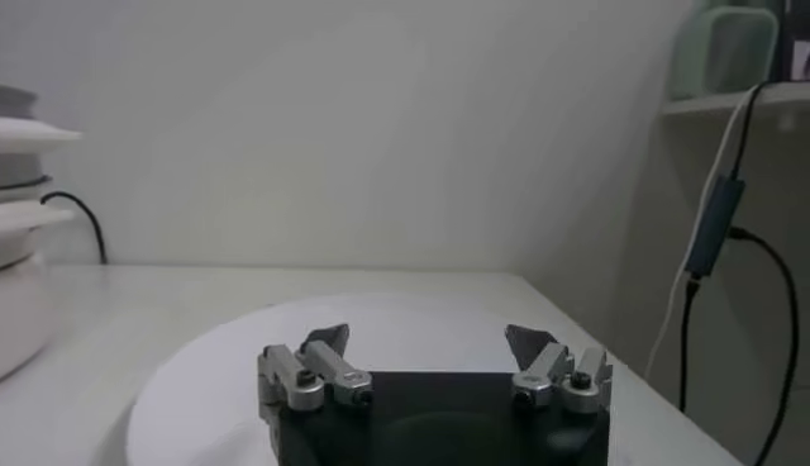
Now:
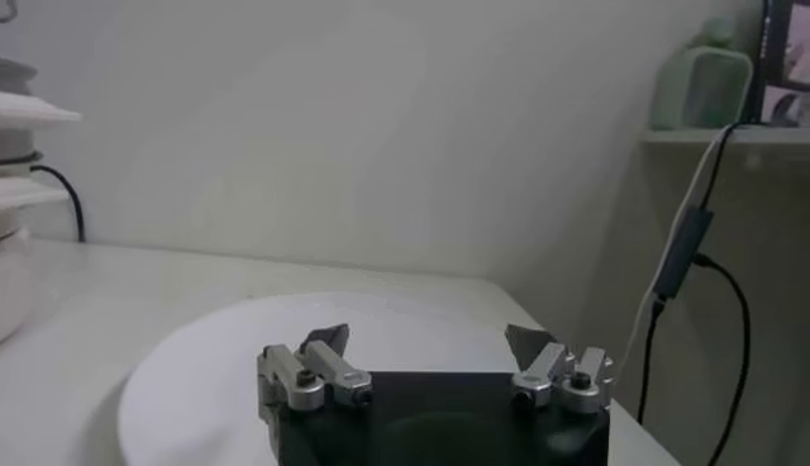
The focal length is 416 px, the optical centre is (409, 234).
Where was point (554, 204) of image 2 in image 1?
[573, 188]
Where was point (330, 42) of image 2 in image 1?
[328, 43]
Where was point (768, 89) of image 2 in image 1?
[797, 44]
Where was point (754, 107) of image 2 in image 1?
[783, 64]
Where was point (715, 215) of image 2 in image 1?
[747, 185]
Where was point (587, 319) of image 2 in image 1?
[618, 305]
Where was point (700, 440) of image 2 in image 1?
[752, 425]
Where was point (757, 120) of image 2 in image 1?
[787, 79]
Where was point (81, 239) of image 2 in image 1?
[103, 262]
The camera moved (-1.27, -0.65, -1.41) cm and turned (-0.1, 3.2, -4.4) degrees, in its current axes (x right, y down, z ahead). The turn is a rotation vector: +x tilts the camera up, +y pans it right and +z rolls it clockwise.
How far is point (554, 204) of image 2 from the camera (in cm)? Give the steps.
Match in image 1: (573, 188)
Lens distortion: small
Corrected for the turn = (573, 188) rotated by (0.1, -3.2, 4.4) degrees = (550, 200)
Shift in x = 550 − 554 = -4 px, too small to triangulate
Estimated depth ≈ 70.0 cm
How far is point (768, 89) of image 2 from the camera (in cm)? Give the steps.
Match in image 1: (797, 44)
Lens distortion: small
Corrected for the turn = (797, 44) rotated by (0.1, -3.2, 4.4) degrees = (768, 80)
Shift in y = 80 − 89 = -9 px, too small to triangulate
Estimated depth ≈ 63.9 cm
